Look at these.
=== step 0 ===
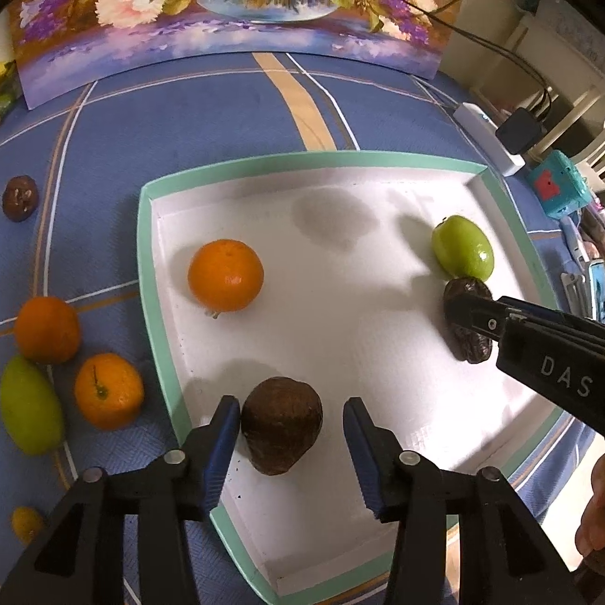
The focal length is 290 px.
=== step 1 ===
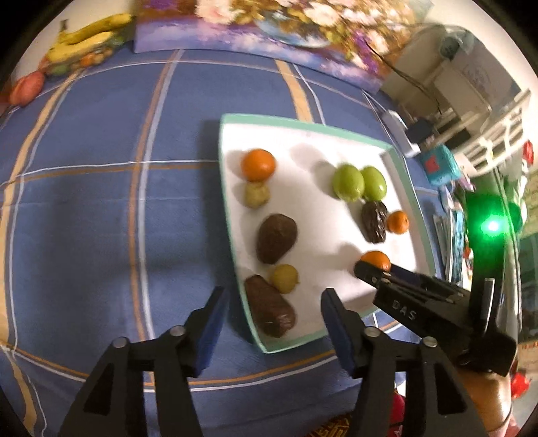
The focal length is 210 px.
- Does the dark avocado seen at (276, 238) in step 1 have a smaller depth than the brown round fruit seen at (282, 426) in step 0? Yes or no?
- no
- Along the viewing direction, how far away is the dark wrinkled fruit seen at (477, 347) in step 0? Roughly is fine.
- 6 inches
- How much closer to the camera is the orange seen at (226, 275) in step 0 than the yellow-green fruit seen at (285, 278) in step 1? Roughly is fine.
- 2 inches
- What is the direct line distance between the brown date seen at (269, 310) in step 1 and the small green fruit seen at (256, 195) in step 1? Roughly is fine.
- 4 inches
